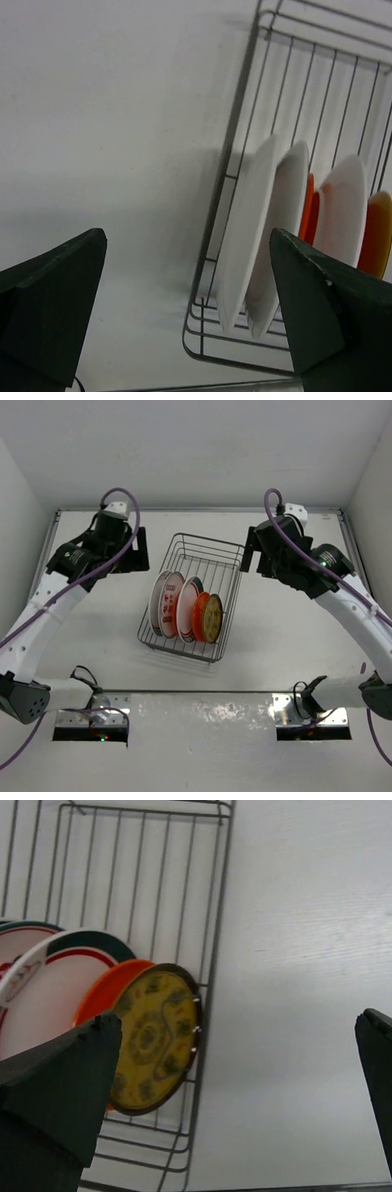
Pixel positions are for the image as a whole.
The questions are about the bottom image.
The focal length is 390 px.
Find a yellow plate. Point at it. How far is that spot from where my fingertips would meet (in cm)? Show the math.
Where the fingertips would meet: at (236, 1018), depth ≈ 14.9 cm
Yellow plate: at (153, 1039), depth ≈ 39.7 cm
Ahead = object depth - fingertip depth = 39.7 - 14.9 = 24.8 cm
Right of the fingertips ≈ -8.8 cm
Down from the fingertips ≈ 6.0 cm
Straight-line distance = √(ahead² + right² + down²) = √(24.8² + (-8.8)² + 6.0²) = 27.0 cm
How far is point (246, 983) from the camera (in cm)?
44.9
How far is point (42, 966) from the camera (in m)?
0.325
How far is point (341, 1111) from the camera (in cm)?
43.4
